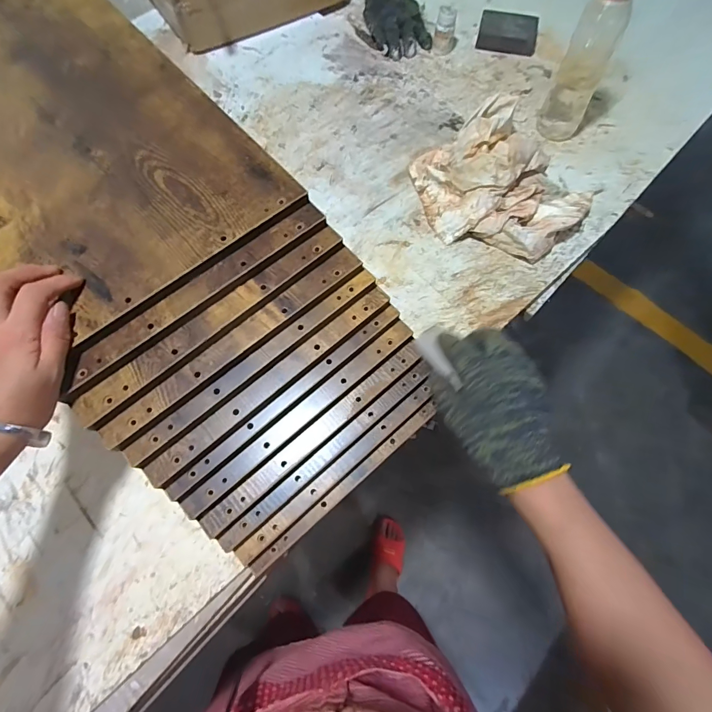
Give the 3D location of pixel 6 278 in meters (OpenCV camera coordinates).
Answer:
(-0.261, -0.058, 0.288)

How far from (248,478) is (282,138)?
0.501 m

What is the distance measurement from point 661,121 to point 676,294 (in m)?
1.374

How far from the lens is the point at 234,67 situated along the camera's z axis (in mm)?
645

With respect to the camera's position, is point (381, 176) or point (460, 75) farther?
point (460, 75)

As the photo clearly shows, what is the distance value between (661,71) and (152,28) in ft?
2.938

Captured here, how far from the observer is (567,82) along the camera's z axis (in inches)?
21.64

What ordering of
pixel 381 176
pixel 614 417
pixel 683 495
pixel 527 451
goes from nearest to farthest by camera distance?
1. pixel 527 451
2. pixel 381 176
3. pixel 683 495
4. pixel 614 417

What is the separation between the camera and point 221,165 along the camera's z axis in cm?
37.1

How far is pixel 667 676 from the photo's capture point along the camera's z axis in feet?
0.808

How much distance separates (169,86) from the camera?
41.2 cm

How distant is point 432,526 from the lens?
1.220m

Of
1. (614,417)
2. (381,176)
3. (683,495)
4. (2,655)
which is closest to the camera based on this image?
(2,655)

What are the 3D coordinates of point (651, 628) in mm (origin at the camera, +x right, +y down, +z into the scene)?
(199, 183, 260)

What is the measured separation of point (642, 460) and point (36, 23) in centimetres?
176.4

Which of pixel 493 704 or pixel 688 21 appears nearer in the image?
pixel 688 21

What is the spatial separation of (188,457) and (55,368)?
0.122 m

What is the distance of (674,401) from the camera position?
4.477 feet

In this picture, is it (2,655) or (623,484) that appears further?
(623,484)

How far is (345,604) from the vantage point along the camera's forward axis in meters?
1.193

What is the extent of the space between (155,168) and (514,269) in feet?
1.403

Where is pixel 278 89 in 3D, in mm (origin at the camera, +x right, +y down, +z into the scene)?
(-125, -431, 625)

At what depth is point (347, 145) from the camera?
1.912 ft
